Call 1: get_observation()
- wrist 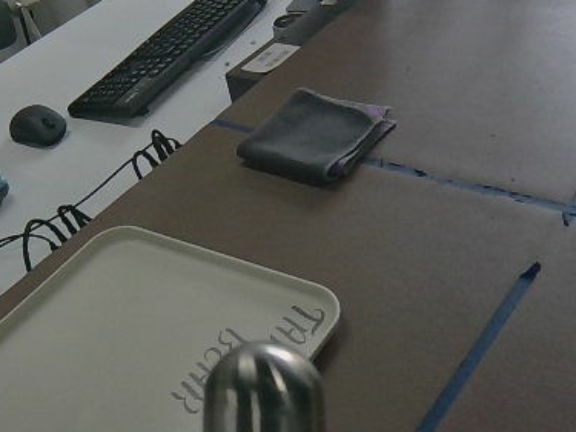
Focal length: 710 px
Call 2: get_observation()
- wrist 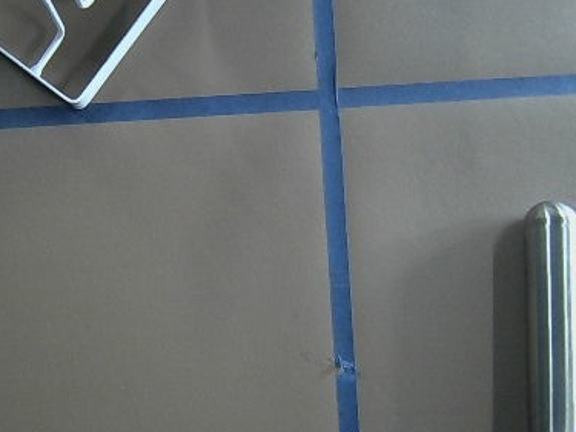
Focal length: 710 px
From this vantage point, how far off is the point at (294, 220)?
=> ~35.8 cm.
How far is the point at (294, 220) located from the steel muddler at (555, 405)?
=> ~15.4 cm.
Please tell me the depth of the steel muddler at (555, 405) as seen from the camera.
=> ~35.2 cm.
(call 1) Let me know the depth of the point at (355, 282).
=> ~58.5 cm.
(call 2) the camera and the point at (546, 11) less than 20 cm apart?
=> No.
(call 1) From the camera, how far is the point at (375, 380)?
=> ~50.6 cm.
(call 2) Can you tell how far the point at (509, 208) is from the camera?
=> ~37.0 cm.
